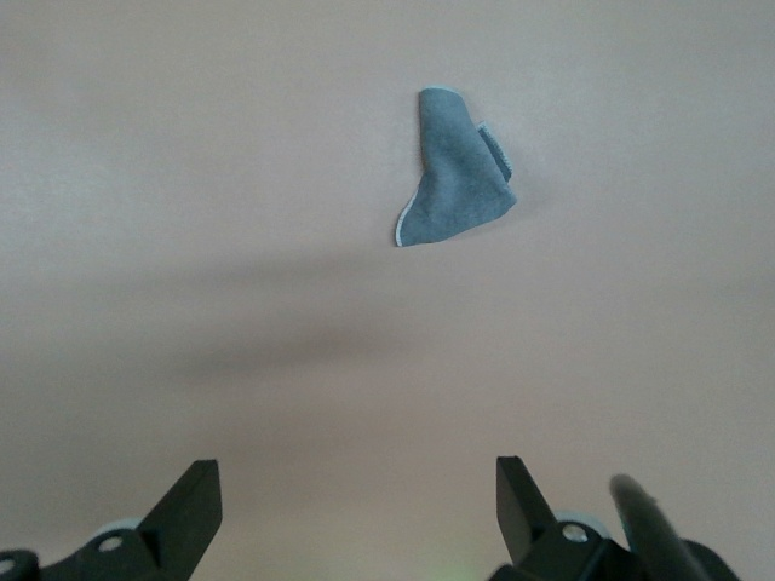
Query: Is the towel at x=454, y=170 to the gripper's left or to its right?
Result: I'd say right.
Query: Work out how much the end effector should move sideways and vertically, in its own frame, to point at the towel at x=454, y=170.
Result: Move 8.5 cm to the right and 15.3 cm up.
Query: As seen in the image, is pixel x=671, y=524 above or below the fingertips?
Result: Pixel x=671, y=524 appears below the fingertips in the image.
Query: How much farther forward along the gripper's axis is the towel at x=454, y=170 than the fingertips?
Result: Still 37.2 cm.
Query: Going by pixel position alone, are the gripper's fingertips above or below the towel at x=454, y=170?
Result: The gripper's fingertips appear below the towel at x=454, y=170 in the picture.
